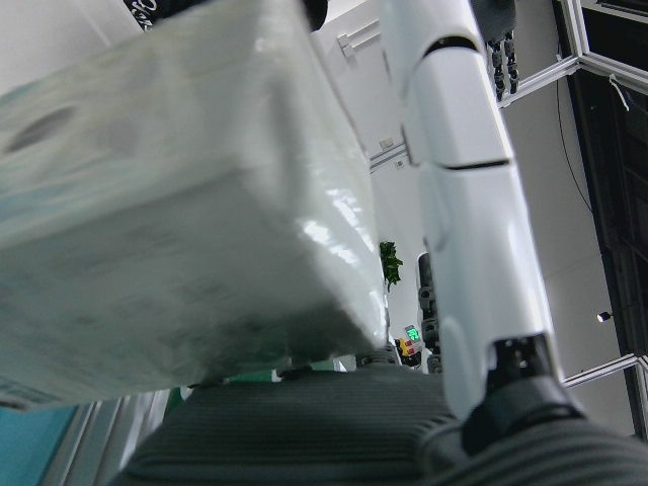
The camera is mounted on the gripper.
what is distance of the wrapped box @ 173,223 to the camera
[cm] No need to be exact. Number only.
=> 12
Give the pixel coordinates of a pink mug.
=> Not in frame.
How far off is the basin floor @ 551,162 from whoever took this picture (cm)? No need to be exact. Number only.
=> Basin floor not visible.
